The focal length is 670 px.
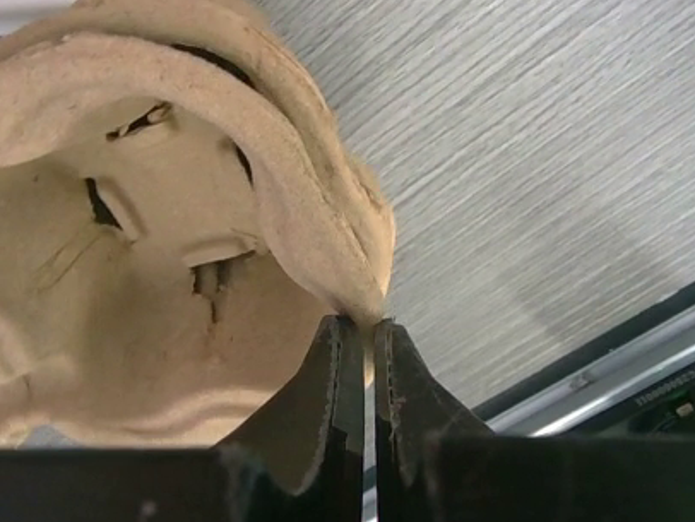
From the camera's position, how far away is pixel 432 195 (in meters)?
0.232

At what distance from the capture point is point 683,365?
0.310m

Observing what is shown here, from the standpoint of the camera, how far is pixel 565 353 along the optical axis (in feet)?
0.961

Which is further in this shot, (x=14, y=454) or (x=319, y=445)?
(x=319, y=445)

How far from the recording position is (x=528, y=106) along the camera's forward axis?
213 mm

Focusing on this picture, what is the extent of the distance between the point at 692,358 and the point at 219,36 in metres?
0.279

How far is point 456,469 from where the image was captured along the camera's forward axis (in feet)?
0.118

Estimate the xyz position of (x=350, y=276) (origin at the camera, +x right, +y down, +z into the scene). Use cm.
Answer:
(0.1, 0.3, 13.3)

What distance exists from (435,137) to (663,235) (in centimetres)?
10.5

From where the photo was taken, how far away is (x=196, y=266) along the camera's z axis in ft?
0.599

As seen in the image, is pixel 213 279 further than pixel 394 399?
Yes

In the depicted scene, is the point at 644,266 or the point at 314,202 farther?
the point at 644,266

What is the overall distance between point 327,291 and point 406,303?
0.434ft

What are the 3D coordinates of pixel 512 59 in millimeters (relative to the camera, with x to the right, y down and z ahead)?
(51, -62, 202)

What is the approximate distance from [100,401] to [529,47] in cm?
15.6

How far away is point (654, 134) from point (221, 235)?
0.151m

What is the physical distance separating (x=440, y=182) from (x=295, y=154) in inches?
4.60

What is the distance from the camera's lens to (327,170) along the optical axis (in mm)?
134

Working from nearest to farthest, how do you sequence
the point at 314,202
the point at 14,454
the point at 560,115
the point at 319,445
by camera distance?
1. the point at 14,454
2. the point at 319,445
3. the point at 314,202
4. the point at 560,115

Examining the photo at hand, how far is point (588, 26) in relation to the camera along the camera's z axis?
0.648 feet

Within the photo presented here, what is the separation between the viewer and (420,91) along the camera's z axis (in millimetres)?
207

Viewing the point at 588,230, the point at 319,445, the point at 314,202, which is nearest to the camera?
the point at 319,445

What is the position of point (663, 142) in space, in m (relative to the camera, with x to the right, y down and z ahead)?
(0.110, -0.041, 0.227)
